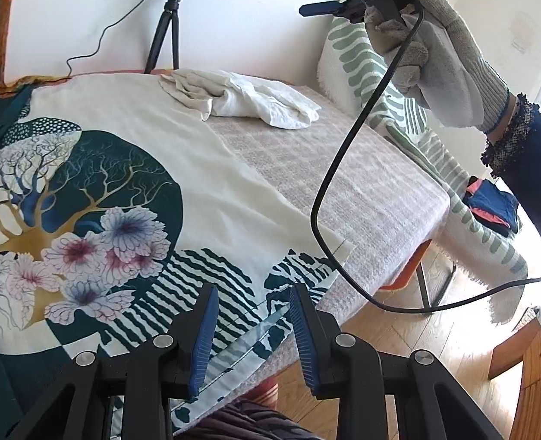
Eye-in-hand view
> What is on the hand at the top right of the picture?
A grey and white glove
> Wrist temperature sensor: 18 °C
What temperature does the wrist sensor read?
The wrist sensor reads 18 °C.
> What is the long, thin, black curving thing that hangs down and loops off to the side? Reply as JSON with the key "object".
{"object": "cable"}
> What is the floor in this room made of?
The floor is made of light brown wood.
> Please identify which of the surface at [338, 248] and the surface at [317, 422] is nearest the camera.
surface at [338, 248]
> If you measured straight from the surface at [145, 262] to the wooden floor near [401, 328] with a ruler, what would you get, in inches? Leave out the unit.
30.8
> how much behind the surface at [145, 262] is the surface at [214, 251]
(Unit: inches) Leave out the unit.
1.1
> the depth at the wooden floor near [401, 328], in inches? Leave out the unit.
27.5
